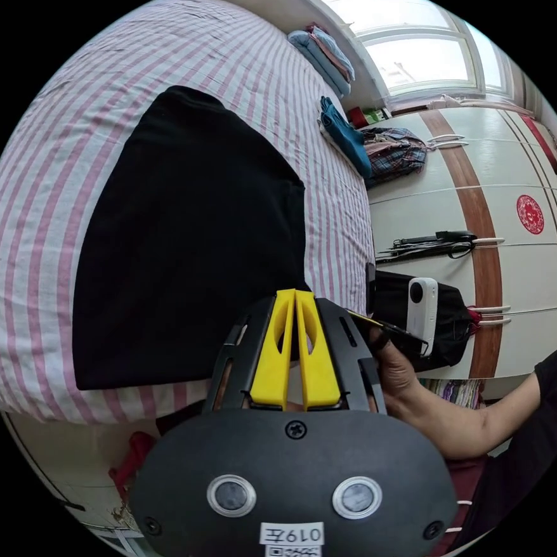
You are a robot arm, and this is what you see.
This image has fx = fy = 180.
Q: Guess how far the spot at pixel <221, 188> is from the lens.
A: 201 millimeters.
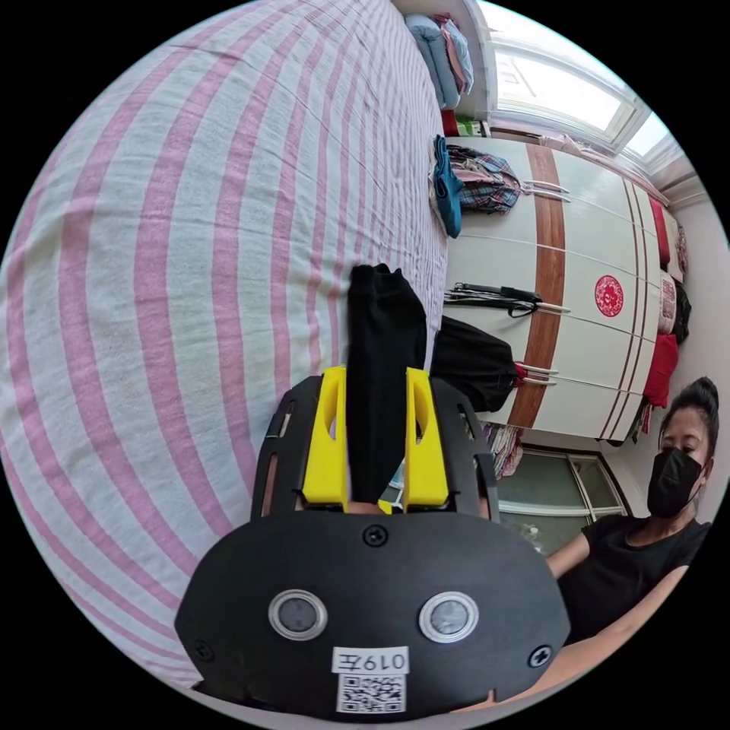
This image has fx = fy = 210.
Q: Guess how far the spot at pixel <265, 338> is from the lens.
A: 124 millimeters.
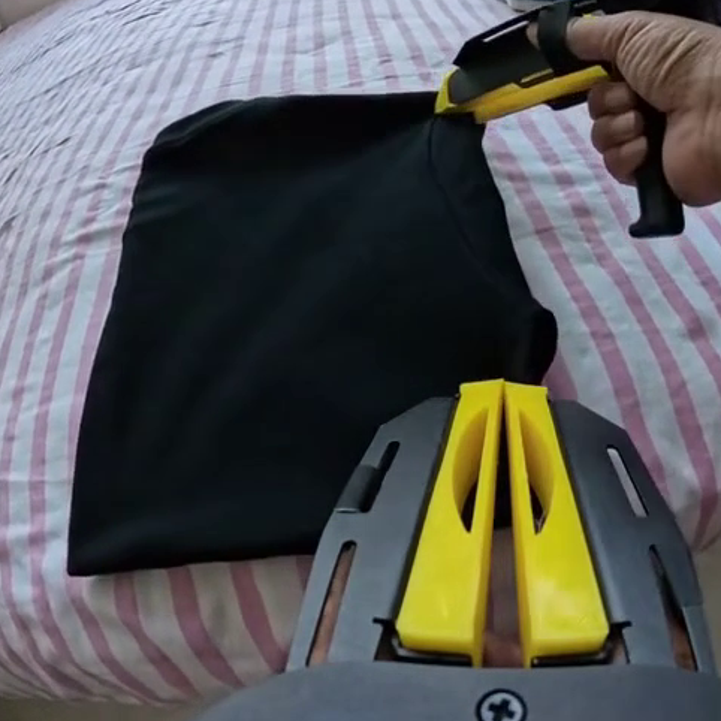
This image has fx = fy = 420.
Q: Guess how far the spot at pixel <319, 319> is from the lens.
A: 234 millimeters.
